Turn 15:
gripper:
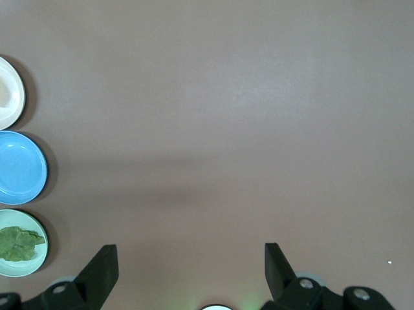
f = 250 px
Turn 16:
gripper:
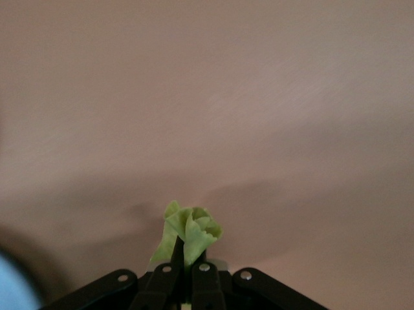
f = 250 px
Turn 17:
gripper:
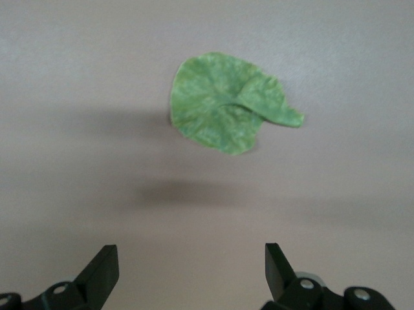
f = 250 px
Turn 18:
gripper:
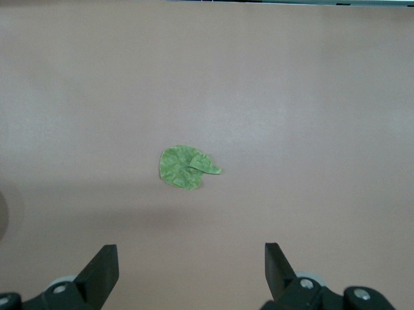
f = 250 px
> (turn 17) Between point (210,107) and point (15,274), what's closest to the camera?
point (210,107)
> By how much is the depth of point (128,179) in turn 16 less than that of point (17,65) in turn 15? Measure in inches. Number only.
15.8
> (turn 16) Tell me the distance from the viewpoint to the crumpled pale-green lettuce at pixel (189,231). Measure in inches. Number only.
5.6
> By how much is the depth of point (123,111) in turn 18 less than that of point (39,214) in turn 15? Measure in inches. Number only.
3.7
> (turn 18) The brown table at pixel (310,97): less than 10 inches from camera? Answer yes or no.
No.
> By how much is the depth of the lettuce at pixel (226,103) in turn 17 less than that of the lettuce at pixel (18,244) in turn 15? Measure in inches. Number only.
16.3
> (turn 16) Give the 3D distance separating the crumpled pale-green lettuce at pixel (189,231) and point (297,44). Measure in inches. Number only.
7.8
